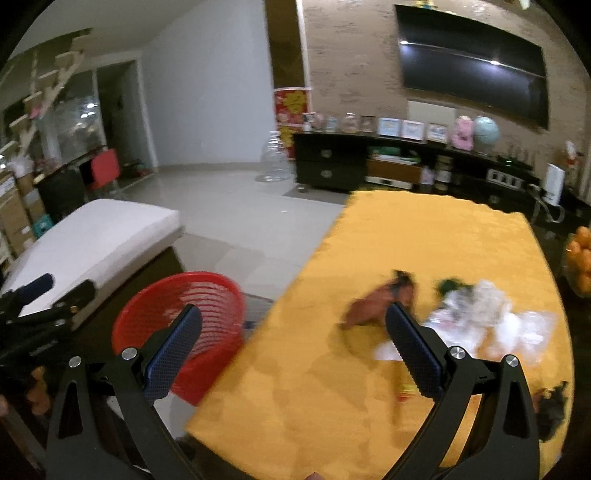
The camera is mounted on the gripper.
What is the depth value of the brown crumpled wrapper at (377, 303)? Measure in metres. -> about 0.226 metres
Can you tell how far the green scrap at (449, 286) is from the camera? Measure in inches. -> about 10.2 inches
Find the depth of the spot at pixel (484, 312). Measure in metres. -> about 0.177 metres
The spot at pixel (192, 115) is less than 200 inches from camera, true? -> yes
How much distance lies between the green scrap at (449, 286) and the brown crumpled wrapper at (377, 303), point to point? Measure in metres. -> about 0.133 metres
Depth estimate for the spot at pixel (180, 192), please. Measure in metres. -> about 2.022 metres
